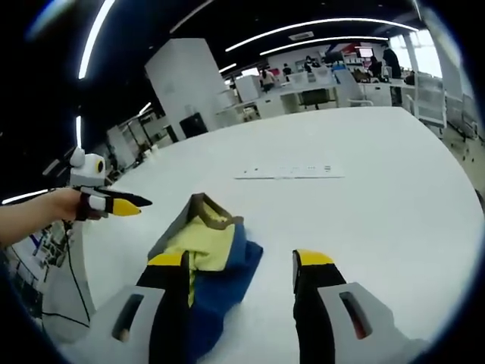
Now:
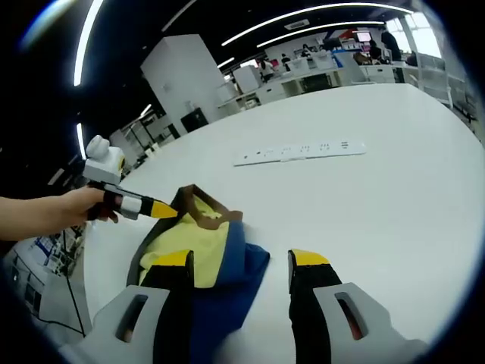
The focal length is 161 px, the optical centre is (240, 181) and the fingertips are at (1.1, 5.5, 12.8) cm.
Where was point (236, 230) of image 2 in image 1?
[240, 231]
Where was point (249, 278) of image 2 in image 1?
[248, 265]
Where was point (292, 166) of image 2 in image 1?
[288, 182]
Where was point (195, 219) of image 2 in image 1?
[204, 221]
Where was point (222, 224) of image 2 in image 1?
[229, 225]
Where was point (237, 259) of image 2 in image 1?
[240, 251]
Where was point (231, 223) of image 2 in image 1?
[236, 225]
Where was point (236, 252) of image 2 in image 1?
[240, 247]
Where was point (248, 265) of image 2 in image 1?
[248, 256]
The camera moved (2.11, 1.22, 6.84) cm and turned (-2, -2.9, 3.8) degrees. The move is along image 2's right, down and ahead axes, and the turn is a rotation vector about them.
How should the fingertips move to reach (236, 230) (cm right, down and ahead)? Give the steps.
In image 1: (240, 231)
Lens distortion: small
With the camera's turn undone = (240, 231) rotated by (2, 2.9, -3.8) degrees = (251, 225)
Shift in x = 251 - 236 = 15 px
Pixels from centre = 251 - 240 = 11 px
Depth = (focal length × move right - pixels from centre × move ahead) / shift = (161 × 2.11 - 11 × 6.84) / 15 = (339.71 - 75.24) / 15 = 264.47 / 15 = 17.6 cm
Right of the camera ≈ -0.4 cm
Down from the camera ≈ 5.6 cm
From the fingertips = (right, down, depth) - fingertips = (-0.4, 5.6, 17.6) - (1.1, 5.5, 12.8) = (-1.5, 0.1, 4.8) cm
Between the fingers? no
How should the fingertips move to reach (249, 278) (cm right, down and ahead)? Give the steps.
In image 1: (248, 265)
Lens distortion: large, but it has little effect on this depth
With the camera's turn undone = (248, 265) rotated by (2, 2.9, -3.8) degrees = (261, 257)
Shift in y = 257 - 278 = -21 px
Pixels from centre = 257 - 181 = 76 px
Depth = (focal length × move down - pixels from centre × move ahead) / shift = (161 × 1.22 - 76 × 6.84) / (-21) = (196.42 - 519.84) / (-21) = -323.42 / (-21) = 15.4 cm
Right of the camera ≈ 1.0 cm
Down from the camera ≈ 10.7 cm
From the fingertips = (right, down, depth) - fingertips = (1.0, 10.7, 15.4) - (1.1, 5.5, 12.8) = (-0.1, 5.2, 2.6) cm
Between the fingers? no
